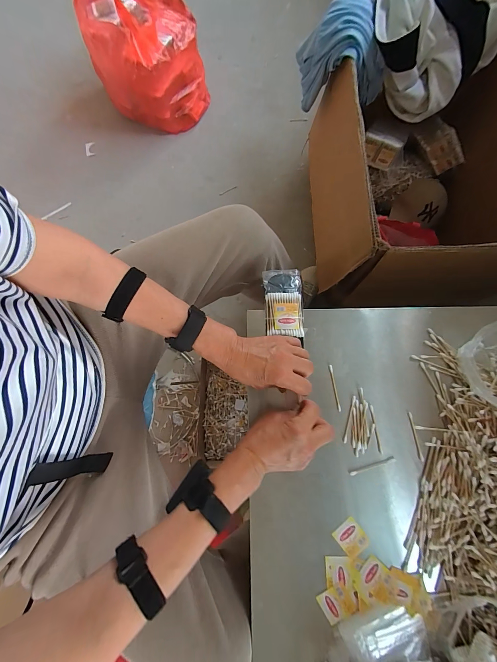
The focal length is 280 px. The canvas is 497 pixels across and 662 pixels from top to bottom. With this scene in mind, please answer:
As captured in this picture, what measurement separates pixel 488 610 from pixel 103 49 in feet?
5.058

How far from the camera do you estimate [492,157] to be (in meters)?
0.787

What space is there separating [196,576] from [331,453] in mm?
256

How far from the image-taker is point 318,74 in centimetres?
70.5

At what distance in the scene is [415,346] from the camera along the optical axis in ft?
1.519

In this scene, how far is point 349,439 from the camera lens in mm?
442

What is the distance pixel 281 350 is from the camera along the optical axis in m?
0.383

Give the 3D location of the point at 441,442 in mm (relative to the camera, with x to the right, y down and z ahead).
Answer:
(291, 167, 436)

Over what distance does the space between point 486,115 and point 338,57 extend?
44.3 cm

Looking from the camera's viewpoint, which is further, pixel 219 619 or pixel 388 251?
pixel 388 251

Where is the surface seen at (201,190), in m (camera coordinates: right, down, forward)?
(-0.194, -0.576, 1.114)

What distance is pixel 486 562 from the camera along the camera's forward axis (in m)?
0.384

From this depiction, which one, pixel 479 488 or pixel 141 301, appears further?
pixel 479 488

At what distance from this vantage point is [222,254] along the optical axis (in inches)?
18.05

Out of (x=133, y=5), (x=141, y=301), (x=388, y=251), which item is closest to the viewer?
(x=141, y=301)

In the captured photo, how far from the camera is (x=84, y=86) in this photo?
3.747 feet

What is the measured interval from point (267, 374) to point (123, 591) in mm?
254

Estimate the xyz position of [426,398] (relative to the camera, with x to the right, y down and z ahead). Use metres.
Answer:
(0.280, 0.106, 0.452)

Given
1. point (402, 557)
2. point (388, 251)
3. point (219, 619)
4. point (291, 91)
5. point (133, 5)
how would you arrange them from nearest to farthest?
point (219, 619)
point (402, 557)
point (388, 251)
point (133, 5)
point (291, 91)

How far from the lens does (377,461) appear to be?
0.436m

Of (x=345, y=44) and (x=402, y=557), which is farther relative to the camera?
(x=345, y=44)

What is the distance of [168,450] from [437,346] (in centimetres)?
77.9

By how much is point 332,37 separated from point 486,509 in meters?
0.964
